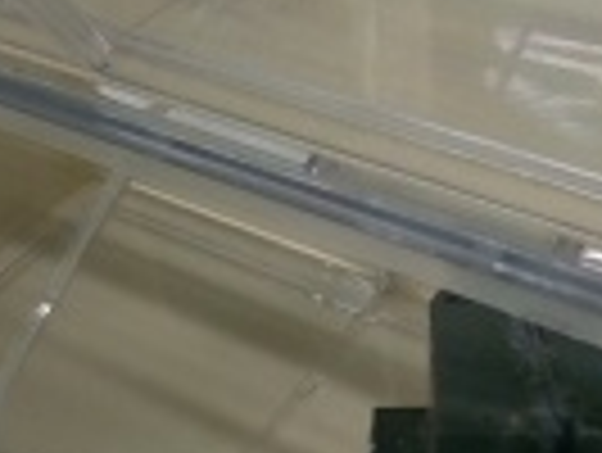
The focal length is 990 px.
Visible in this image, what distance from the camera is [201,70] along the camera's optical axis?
18.9 cm

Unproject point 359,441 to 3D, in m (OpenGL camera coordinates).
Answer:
(0.017, -0.060, -0.271)

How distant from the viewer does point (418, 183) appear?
0.154 m

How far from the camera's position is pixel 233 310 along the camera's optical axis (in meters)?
0.315

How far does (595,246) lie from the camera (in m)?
0.140

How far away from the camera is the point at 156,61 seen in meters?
0.190

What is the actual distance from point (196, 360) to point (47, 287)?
0.063m

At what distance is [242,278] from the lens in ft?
1.066

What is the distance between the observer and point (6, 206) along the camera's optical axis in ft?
1.127

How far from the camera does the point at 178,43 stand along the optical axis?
0.195 m

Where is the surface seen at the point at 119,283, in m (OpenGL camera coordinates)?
(-0.058, -0.019, -0.331)

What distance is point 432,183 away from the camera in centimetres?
15.3

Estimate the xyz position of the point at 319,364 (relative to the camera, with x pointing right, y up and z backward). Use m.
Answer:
(0.006, -0.041, -0.293)
